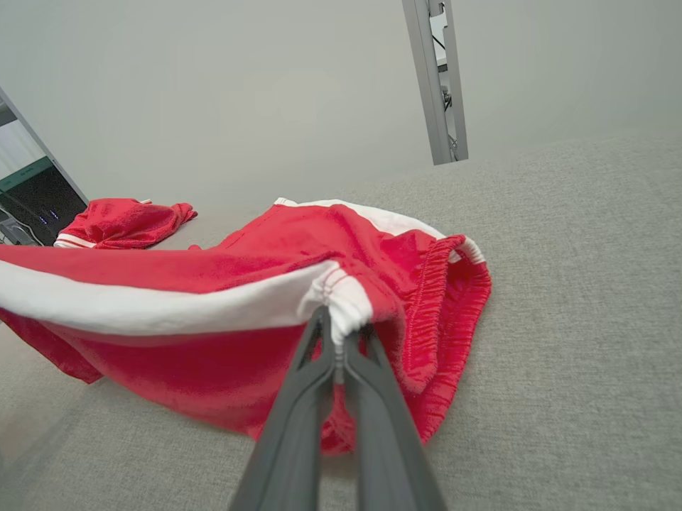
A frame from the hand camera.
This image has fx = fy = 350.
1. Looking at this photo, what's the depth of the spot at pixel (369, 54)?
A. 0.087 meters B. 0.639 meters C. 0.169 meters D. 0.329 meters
B
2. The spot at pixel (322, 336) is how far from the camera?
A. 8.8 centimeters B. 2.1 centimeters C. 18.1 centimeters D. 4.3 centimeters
A
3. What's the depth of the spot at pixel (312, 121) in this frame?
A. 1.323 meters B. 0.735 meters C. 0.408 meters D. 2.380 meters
B
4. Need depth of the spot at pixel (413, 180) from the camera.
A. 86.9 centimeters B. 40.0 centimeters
B
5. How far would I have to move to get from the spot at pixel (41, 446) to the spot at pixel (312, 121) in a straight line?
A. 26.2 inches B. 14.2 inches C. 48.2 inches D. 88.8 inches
A
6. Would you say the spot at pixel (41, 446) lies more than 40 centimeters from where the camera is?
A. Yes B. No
B
